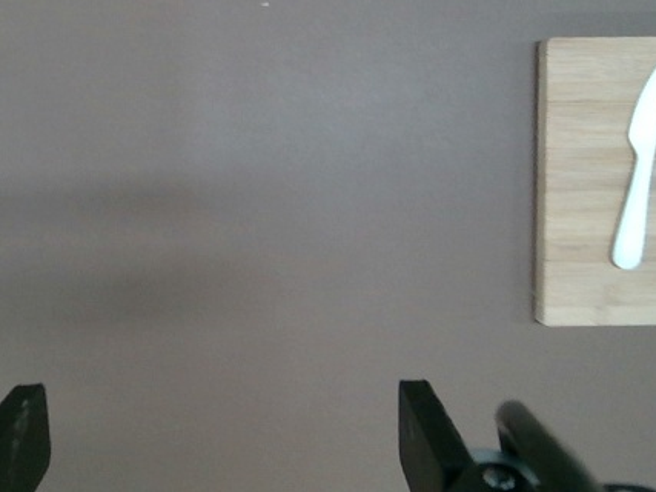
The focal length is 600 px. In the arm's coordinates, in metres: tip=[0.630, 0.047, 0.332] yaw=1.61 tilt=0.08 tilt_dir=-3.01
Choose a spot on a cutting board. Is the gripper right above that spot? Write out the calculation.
Cutting board: at (590, 79)
Where the gripper would land: (248, 232)
Offset right in the picture ≈ 0.280 m
Offset up in the picture ≈ 0.122 m
Picture right, in the arm's axes = (cos(yaw), sin(yaw)) = (cos(1.61), sin(1.61)) = (-0.039, 0.999)
Picture up, in the arm's axes = (-sin(yaw), cos(yaw)) = (-0.999, -0.039)
Move = offset right × picture right + offset up × picture up = 0.280 × (-0.039, 0.999) + 0.122 × (-0.999, -0.039) = (-0.133, 0.275) m
New position = tip + move = (0.630, 0.047) + (-0.133, 0.275) = (0.497, 0.322) m
Length of the move = √((-0.133)² + 0.275²) = 0.305 m
Lined up (within 0.02 m)? 0.305 ≥ 0.02, so no
